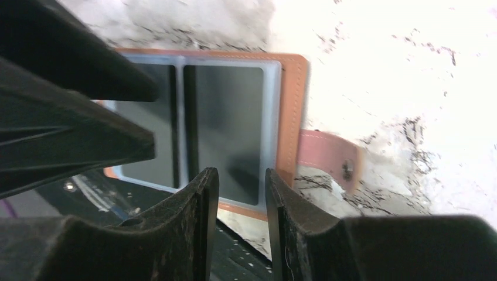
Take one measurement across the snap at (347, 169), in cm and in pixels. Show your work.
Real size ≈ 1.3 cm
Opposite edges: (347, 159), (347, 181)
Size in pixels = 181 - 159 = 22 px
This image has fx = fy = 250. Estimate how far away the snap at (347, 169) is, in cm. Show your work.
Distance = focal length × real size / size in pixels = 250 × 1.3 / 22 = 14.8 cm
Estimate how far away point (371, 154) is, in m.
0.136
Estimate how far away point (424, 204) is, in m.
0.132
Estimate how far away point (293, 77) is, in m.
0.139
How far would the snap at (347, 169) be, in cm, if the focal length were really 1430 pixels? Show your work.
Distance = focal length × real size / size in pixels = 1430 × 1.3 / 22 = 84.5 cm
